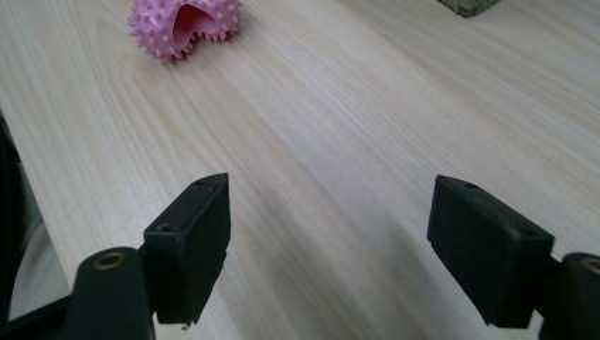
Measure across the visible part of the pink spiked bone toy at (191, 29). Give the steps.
True span ≈ 5.1 cm
Opposite edges: (132, 29), (237, 29)
Apparent span = 237 - 132 = 105 px
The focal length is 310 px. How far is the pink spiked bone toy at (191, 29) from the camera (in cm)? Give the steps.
Distance from the camera = focal length · true span / apparent span = 310 · 5.1 / 105 = 15.1 cm
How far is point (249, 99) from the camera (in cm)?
15.4
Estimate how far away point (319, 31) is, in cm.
16.9
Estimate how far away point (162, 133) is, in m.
0.151
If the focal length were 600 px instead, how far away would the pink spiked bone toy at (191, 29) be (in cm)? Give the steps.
Distance from the camera = focal length · true span / apparent span = 600 · 5.1 / 105 = 29.1 cm
